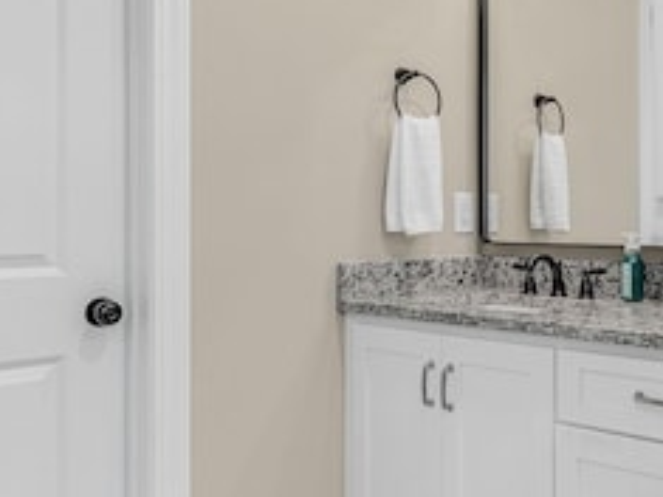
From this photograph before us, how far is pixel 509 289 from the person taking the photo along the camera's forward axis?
2599mm

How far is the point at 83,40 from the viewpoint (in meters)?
2.09

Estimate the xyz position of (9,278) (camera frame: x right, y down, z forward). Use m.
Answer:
(-0.63, 0.06, 2.03)

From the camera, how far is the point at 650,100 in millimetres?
2166

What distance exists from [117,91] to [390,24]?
790 millimetres

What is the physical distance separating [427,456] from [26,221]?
103 centimetres

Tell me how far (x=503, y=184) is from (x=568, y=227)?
28 centimetres

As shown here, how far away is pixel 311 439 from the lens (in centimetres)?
238

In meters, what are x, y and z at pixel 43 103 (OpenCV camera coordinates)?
(-0.58, -0.31, 2.05)

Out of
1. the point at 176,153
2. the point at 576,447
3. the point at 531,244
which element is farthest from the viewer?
the point at 531,244

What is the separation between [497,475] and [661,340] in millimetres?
564

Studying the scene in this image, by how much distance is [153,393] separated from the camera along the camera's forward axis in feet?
6.93

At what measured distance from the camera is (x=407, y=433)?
220 centimetres

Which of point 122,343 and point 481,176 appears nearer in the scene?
point 122,343

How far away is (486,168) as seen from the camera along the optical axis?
106 inches

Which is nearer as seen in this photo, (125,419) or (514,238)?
(125,419)

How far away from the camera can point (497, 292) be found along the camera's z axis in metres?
2.55

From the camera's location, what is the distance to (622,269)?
2.26 meters

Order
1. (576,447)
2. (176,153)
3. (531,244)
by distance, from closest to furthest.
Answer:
(576,447), (176,153), (531,244)

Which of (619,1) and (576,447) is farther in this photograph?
(619,1)

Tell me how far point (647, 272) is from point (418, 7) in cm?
104

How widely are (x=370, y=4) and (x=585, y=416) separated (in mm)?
1327

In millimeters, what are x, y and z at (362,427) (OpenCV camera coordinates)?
(98, 474, 2354)
